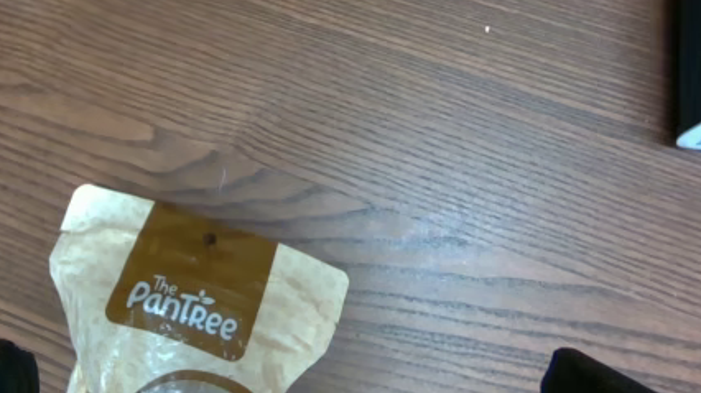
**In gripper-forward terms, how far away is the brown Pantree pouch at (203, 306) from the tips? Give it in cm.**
~13.0 cm

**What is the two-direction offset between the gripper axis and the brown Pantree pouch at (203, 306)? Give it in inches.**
1.5 in to the left and 3.6 in down

